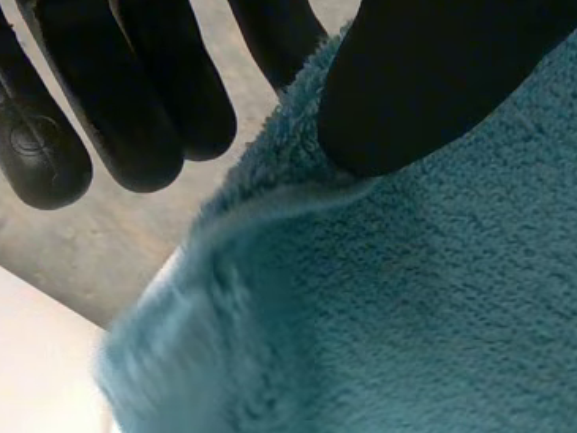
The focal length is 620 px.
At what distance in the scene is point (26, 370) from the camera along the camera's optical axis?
1.351ft

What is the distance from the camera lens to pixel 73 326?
1.648ft

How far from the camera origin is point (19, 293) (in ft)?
1.595

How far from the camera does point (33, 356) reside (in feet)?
1.408

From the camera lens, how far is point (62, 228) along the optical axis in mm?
521

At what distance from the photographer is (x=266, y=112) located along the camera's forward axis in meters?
0.527

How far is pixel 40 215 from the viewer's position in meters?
0.513

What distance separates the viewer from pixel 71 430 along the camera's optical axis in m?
0.393

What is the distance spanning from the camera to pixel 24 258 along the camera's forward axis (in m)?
0.522

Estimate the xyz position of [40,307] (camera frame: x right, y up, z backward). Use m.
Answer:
(-0.203, -0.075, -0.490)
